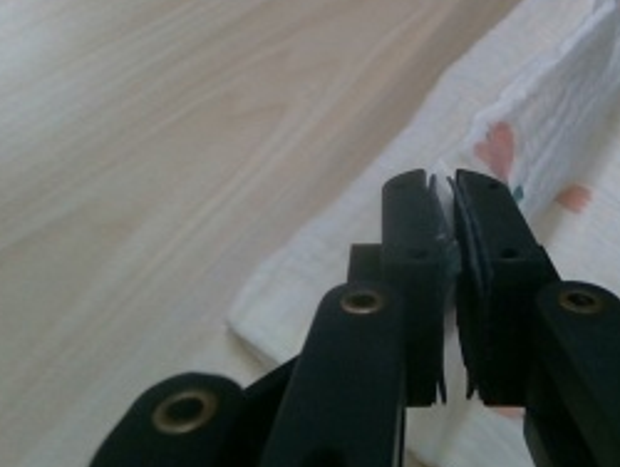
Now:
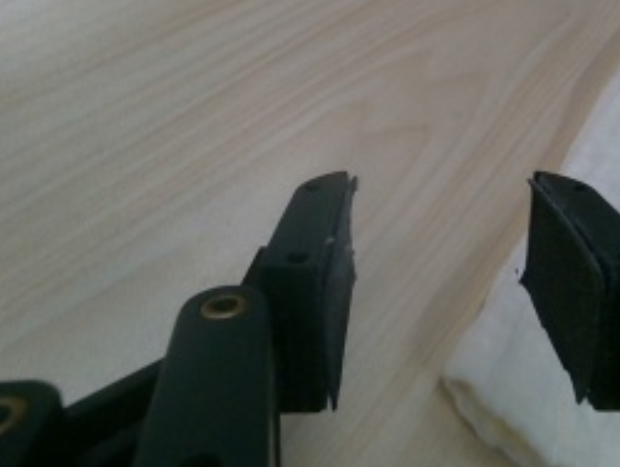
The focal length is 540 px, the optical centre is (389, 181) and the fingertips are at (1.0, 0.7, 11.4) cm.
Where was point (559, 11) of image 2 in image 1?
[411, 5]
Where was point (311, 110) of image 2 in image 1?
[187, 103]
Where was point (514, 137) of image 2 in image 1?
[359, 106]
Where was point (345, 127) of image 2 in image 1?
[215, 112]
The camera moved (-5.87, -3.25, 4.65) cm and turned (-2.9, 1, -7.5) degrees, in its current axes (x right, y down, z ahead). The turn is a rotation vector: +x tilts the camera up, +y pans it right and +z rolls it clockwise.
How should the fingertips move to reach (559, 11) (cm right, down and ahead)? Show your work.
In image 1: (411, 5)
Lens distortion: small
With the camera's turn undone = (411, 5) rotated by (2.9, -1, 7.5) degrees = (427, -22)
Parallax in x = 427 − 559 = -132 px
Pixels from centre = 427 − 389 = 38 px
Depth = (focal length × move right − pixels from centre × move ahead) / parallax = (540 × (-5.87) − 38 × 4.65) / (-132) = (-3169.8 − 176.7) / (-132) = -3346.5 / (-132) = 25.4 cm
Right of the camera = (x − centre x) × depth / focal length = (559 − 389) × 25.4 / 540 = 8.0 cm
Down from the camera = (y − centre y) × depth / focal length = (11 − 181) × 25.4 / 540 = -8.0 cm
Offset = (right, down, depth) − fingertips = (8.0, -8.0, 25.4) − (1.0, 0.7, 11.4) = (7.0, -8.7, 14.0) cm
Would closing now pinch that exact spot? no
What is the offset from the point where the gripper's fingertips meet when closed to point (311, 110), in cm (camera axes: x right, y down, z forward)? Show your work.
In image 1: (187, 103)
Lens distortion: small
With the camera's turn undone = (187, 103) rotated by (2.9, -1, 7.5) degrees = (188, 47)
Parallax in x = 188 − 311 = -123 px
Pixels from centre = 188 − 389 = -201 px
Depth = (focal length × move right − pixels from centre × move ahead) / parallax = (540 × (-5.87) − (-201) × 4.65) / (-123) = (-3169.8 − (-934.65)) / (-123) = -2235.15 / (-123) = 18.2 cm
Right of the camera = (x − centre x) × depth / focal length = (311 − 389) × 18.2 / 540 = -2.6 cm
Down from the camera = (y − centre y) × depth / focal length = (110 − 181) × 18.2 / 540 = -2.4 cm
Offset = (right, down, depth) − fingertips = (-2.6, -2.4, 18.2) − (1.0, 0.7, 11.4) = (-3.6, -3.1, 6.8) cm
Would closing now pinch that exact spot? no
